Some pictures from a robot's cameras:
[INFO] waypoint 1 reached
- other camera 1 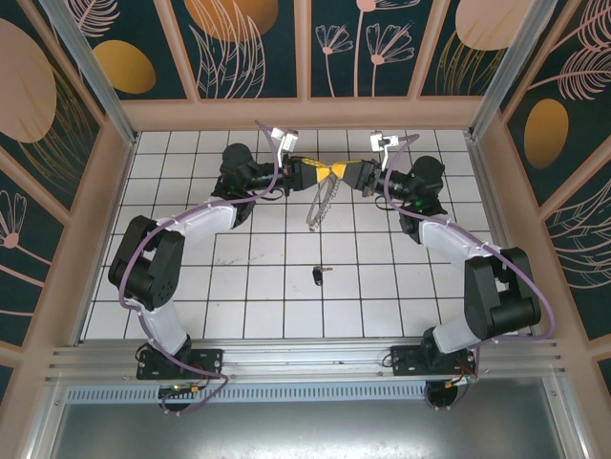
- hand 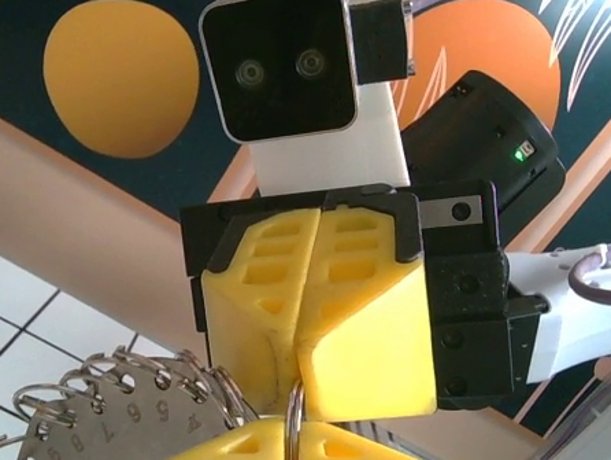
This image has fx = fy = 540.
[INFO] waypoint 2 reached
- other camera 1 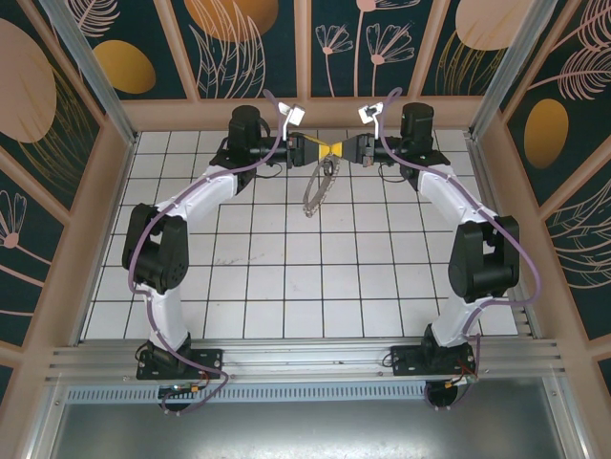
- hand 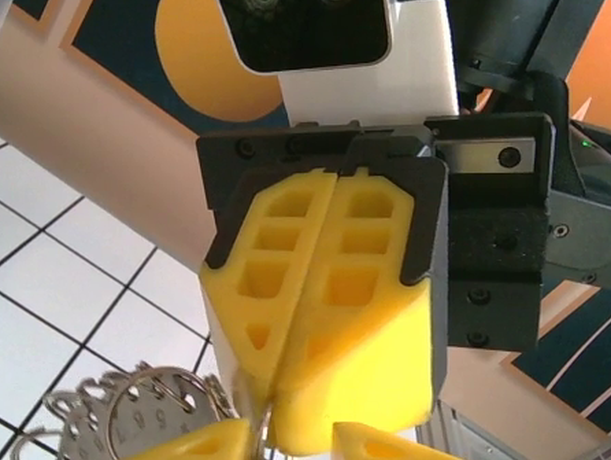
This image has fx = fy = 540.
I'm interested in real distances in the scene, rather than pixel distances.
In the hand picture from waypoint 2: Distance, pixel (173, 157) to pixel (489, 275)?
roughly 56.8 centimetres
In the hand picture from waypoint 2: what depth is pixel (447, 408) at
78.4 centimetres or so.
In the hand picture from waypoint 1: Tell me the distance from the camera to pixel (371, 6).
I'd say 15.9 centimetres.
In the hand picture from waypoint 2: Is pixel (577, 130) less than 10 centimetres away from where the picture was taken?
no
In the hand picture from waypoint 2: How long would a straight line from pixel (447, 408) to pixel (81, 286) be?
Around 54.3 centimetres, point to point.
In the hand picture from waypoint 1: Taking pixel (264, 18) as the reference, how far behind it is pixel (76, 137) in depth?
It's 48.4 centimetres deeper.
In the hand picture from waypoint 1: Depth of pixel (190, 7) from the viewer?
Looks like 59.8 centimetres.
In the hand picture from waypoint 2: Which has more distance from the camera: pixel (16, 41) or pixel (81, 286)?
The farther one is pixel (16, 41).
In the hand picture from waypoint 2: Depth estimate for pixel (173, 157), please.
67.3 centimetres.
